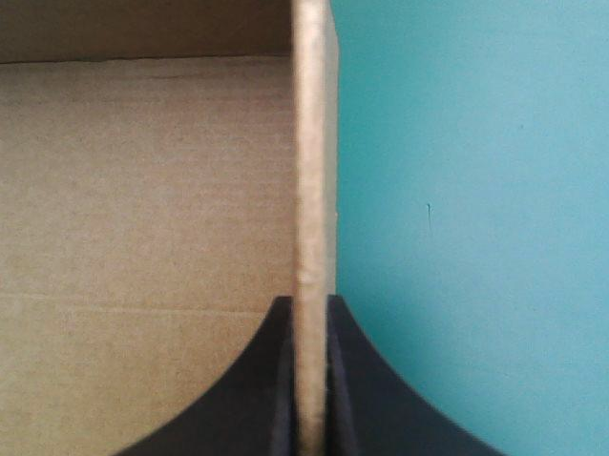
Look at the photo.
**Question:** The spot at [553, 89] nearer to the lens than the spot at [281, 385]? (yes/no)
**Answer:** No

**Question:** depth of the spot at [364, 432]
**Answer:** About 66 millimetres

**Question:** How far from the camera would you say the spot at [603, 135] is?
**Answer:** About 320 millimetres

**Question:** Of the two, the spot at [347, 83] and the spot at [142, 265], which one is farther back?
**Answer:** The spot at [347, 83]

